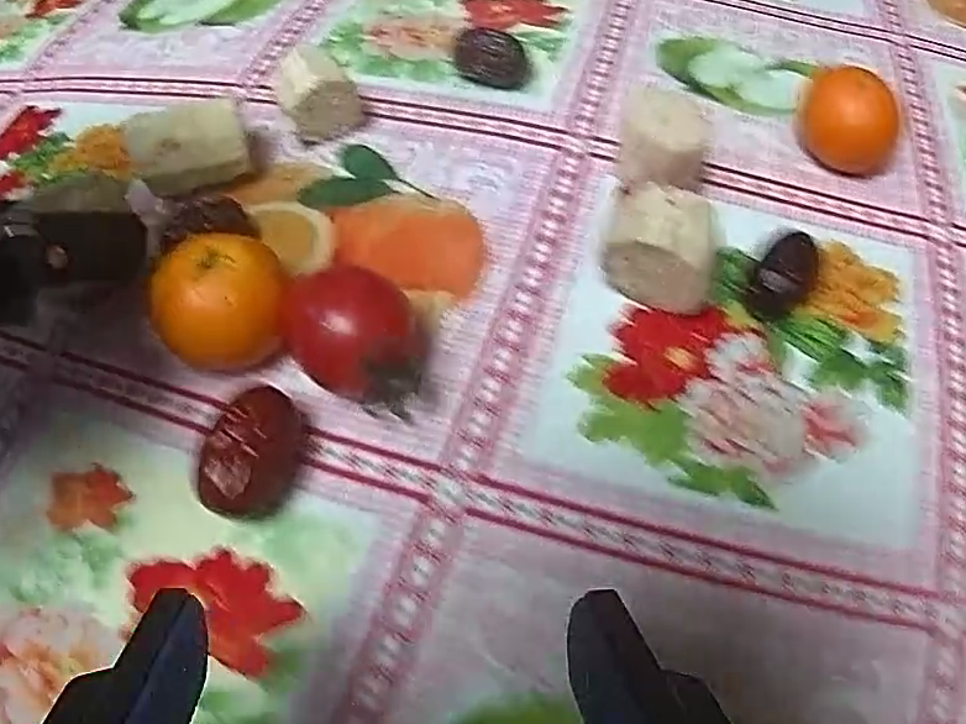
**Suppose the gripper picks items starting from the bottom of the frame and working up. Which of the red date or the red tomato at (356, 335) does it pick first?
A: the red tomato B: the red date**
B: the red date

**If you guide a person sharing the camera's view toward the red date by clock directions, with 12 straight ahead, is it closer to 3 o'clock or 9 o'clock?
A: 3 o'clock B: 9 o'clock**
B: 9 o'clock

**Is the red date's pixel x-coordinate greater than half the image width?
A: no B: yes**
A: no

